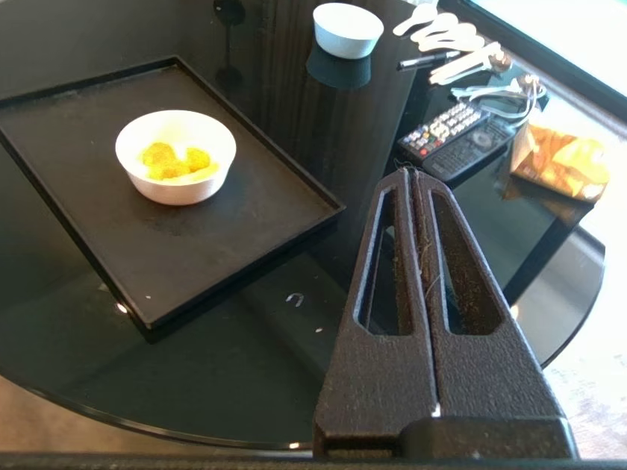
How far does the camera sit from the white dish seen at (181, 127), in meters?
It's 0.555m away.

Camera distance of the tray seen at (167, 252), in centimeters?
It's 47.3cm away.

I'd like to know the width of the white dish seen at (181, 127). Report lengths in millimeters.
118mm, roughly.

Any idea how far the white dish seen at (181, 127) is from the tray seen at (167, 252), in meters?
About 0.160m.

